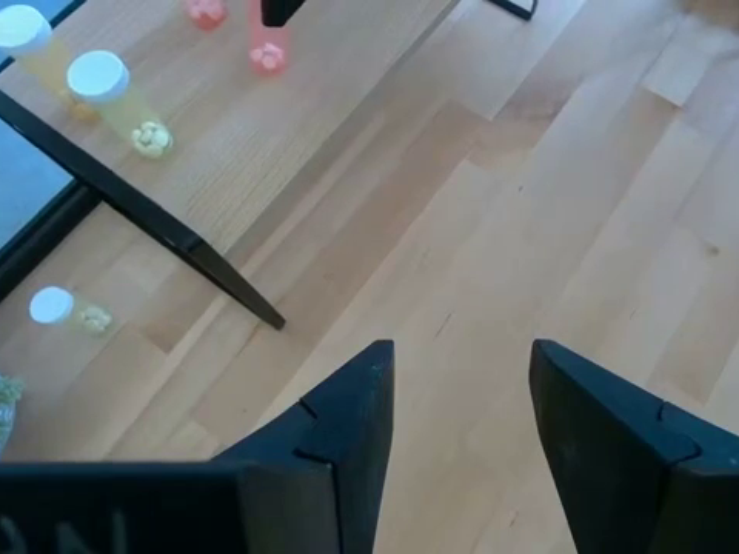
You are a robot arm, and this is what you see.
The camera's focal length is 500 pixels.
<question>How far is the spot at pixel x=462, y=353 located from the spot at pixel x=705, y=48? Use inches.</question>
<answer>About 16 in.</answer>
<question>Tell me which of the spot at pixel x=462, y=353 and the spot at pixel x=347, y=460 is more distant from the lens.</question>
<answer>The farther one is the spot at pixel x=462, y=353.</answer>
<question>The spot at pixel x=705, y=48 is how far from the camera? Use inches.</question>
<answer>Roughly 19 in from the viewpoint.</answer>
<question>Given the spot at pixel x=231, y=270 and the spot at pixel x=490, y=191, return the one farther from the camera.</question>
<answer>The spot at pixel x=490, y=191 sits farther back.</answer>
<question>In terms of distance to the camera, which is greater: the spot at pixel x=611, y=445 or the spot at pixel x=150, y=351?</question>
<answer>The spot at pixel x=150, y=351.</answer>
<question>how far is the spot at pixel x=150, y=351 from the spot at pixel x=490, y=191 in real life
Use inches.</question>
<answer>Just about 13 in.</answer>
